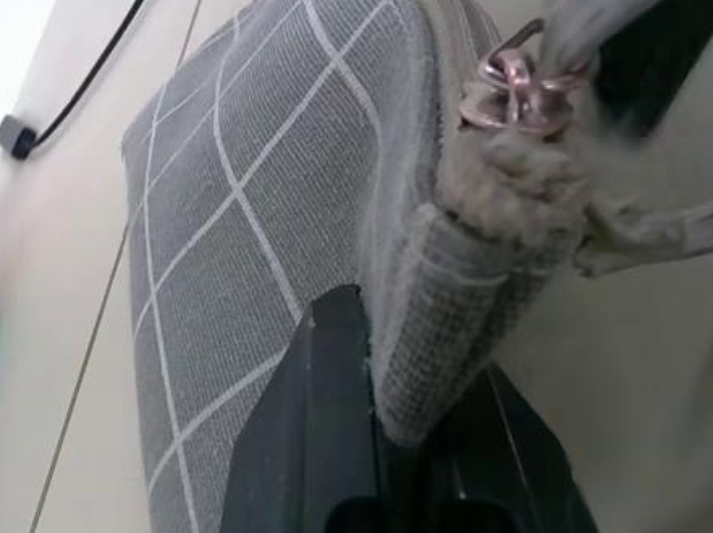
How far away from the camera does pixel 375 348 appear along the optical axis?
0.217 feet

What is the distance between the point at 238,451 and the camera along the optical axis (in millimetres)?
64

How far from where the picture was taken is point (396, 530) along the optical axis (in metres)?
0.07

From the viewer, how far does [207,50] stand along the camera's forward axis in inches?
7.35

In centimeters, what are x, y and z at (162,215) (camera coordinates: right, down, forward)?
(-4.8, -1.3, 15.5)

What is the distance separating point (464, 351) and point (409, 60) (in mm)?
54

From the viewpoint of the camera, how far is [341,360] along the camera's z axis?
0.07 metres

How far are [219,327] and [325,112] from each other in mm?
45

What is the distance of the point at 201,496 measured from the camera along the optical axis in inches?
4.16

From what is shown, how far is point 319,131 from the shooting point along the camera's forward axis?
119 millimetres

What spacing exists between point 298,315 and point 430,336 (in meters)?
0.05

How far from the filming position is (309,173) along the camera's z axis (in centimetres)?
11.8

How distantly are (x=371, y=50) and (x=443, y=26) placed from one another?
1.7 centimetres

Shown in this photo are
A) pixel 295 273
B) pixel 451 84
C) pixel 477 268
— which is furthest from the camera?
pixel 295 273

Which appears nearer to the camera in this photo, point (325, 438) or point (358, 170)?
point (325, 438)

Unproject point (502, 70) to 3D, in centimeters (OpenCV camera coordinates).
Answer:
(1.5, -2.0, 6.6)

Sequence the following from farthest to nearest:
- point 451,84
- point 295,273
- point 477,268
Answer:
point 295,273 → point 451,84 → point 477,268

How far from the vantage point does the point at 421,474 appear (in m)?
0.06

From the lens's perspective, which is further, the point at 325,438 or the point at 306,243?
the point at 306,243

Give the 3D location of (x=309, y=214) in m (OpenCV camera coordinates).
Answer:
(-0.009, -0.009, 0.115)

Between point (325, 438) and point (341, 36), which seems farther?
point (341, 36)

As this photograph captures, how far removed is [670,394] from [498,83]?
0.06 m

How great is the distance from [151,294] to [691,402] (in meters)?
0.11
